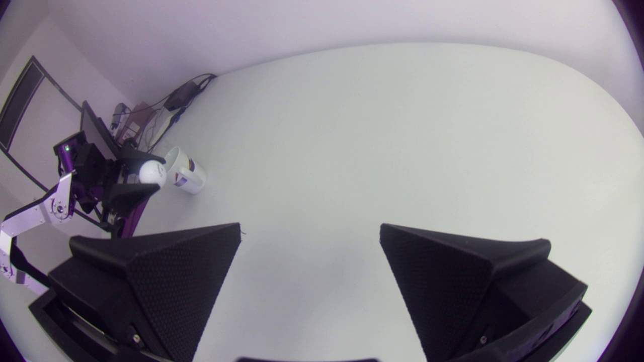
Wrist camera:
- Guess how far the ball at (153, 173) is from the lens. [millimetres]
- Approximately 257 mm
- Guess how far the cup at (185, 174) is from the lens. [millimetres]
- Approximately 443 mm
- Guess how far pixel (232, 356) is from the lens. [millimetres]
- Approximately 249 mm
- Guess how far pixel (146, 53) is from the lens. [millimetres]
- Approximately 909 mm
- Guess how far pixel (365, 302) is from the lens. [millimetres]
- Approximately 232 mm
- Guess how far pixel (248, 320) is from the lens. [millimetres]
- Approximately 278 mm
